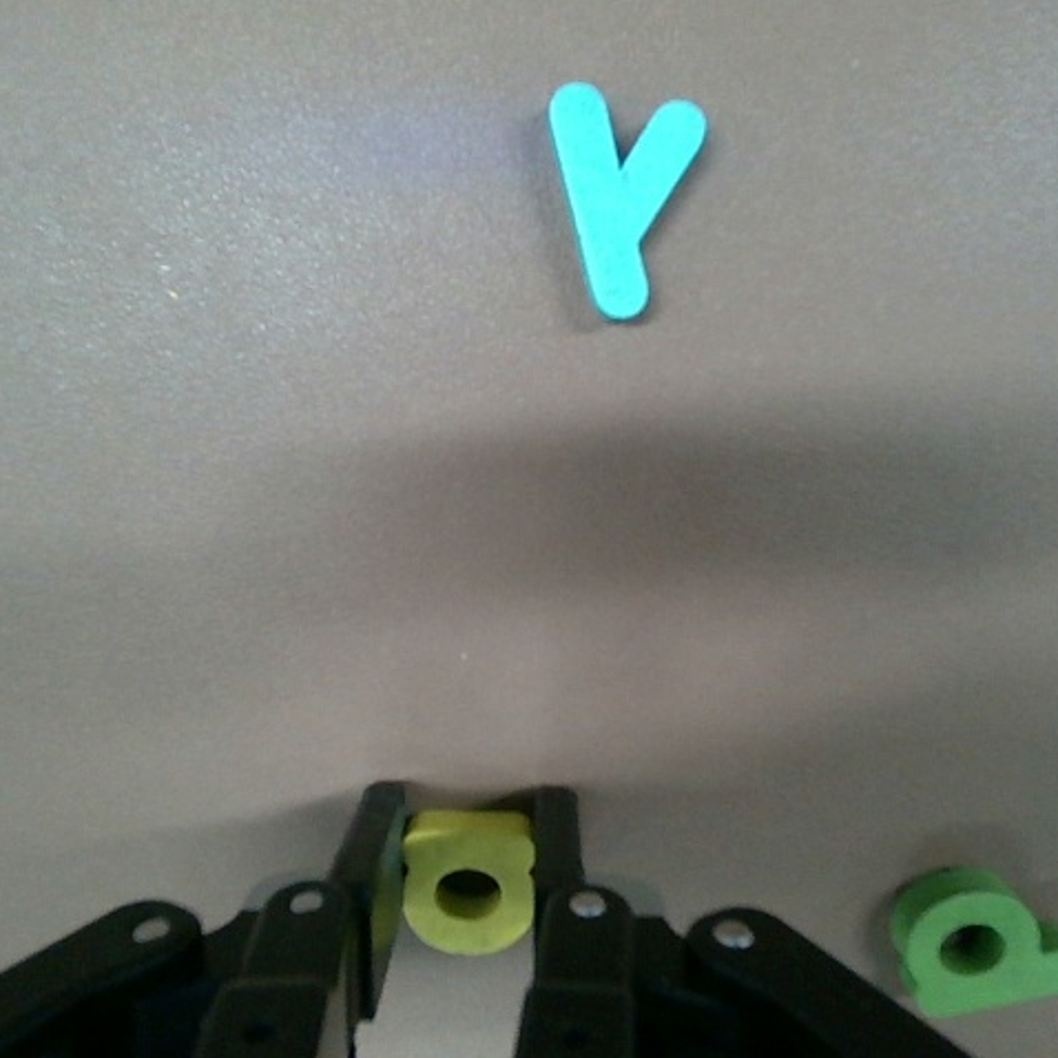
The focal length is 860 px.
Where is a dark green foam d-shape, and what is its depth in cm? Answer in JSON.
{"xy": [974, 952], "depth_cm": 15.7}
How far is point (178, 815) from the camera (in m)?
0.159
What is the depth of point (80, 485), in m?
0.147
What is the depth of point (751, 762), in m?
0.155
